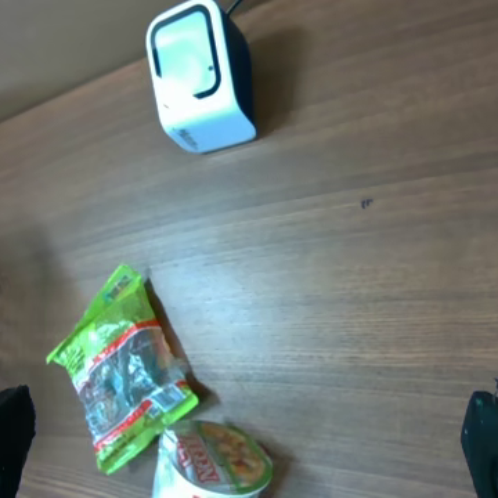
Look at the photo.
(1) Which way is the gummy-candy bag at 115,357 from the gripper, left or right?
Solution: left
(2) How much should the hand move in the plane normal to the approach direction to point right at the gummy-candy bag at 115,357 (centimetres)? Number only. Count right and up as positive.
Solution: -13.7, -22.1
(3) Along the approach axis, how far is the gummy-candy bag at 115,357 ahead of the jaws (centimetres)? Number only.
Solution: 29.7
